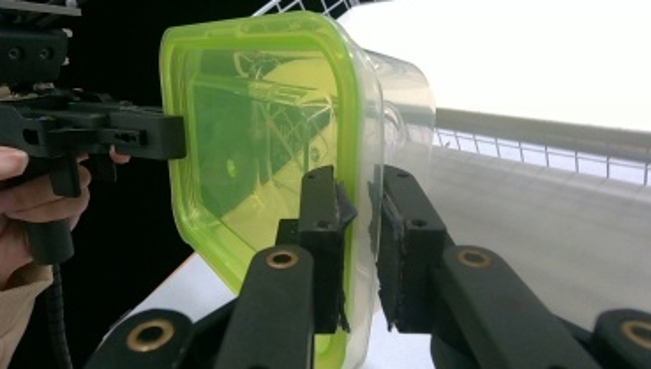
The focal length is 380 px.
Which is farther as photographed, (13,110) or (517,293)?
(13,110)

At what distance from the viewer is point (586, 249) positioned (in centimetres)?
30.3

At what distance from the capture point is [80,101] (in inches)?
8.74

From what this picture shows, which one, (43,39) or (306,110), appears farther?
(43,39)

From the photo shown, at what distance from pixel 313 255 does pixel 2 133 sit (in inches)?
7.40

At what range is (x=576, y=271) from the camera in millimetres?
297

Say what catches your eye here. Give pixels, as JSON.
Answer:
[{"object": "container", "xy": [276, 158]}]

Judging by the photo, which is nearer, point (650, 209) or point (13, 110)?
point (13, 110)

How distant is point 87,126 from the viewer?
0.19 m

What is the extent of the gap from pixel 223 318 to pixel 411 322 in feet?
0.12

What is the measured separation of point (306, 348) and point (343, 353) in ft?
0.20

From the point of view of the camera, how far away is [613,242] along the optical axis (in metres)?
0.30

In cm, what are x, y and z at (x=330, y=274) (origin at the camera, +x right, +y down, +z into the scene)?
(0.1, 1.8, 7.7)

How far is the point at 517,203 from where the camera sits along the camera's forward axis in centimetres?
36.2

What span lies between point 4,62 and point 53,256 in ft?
0.39

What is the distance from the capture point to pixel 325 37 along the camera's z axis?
0.326ft

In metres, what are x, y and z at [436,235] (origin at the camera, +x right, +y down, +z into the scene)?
(0.021, 0.010, 0.073)

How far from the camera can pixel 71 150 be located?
0.622ft
